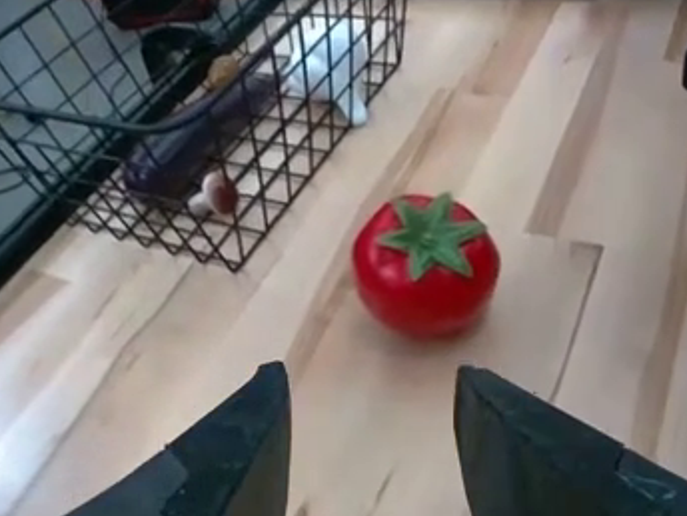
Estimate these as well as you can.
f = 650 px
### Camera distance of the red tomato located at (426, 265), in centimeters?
28.9 centimeters from the camera.

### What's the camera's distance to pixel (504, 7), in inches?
I'd say 21.8 inches.

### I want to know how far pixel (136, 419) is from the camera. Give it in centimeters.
Its depth is about 33.3 centimeters.

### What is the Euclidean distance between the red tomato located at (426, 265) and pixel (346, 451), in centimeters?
About 9.3 centimeters.

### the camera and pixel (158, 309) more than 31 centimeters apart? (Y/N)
Y.

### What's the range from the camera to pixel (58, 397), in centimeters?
Looks like 35.4 centimeters.

